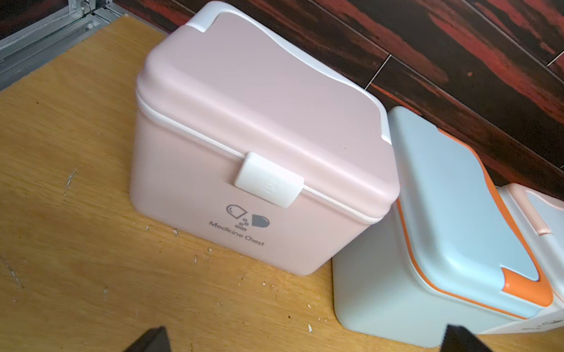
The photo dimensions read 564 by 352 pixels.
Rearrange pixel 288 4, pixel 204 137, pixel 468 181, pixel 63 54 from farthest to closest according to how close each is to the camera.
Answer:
pixel 288 4
pixel 63 54
pixel 468 181
pixel 204 137

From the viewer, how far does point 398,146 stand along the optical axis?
29.8 centimetres

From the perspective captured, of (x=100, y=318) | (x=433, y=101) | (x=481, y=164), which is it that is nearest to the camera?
(x=100, y=318)

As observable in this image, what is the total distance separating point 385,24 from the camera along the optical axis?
42.6 cm

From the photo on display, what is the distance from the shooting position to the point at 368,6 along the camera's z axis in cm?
41.3

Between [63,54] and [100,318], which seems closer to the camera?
[100,318]

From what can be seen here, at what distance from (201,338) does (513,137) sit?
62.1 cm

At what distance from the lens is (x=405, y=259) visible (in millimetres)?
230

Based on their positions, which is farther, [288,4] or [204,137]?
[288,4]

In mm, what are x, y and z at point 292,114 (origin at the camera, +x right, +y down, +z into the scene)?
(9, -44, 223)

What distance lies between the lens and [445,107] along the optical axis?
50.3 cm

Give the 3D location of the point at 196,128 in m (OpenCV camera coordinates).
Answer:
(-0.058, -0.031, 0.203)

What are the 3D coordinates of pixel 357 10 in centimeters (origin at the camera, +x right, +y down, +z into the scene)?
(11.3, -22.9, 41.9)

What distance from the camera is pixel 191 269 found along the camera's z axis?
0.28 metres

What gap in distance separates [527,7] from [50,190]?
0.61 metres

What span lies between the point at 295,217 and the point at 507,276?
0.602 feet

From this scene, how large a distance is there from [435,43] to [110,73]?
1.539 ft

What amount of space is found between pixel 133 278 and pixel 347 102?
0.24 metres

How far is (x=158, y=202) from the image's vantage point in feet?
0.87

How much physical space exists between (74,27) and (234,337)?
0.46 metres

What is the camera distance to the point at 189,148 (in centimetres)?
21.6

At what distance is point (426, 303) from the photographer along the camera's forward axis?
240 millimetres

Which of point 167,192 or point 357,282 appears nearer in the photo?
point 167,192
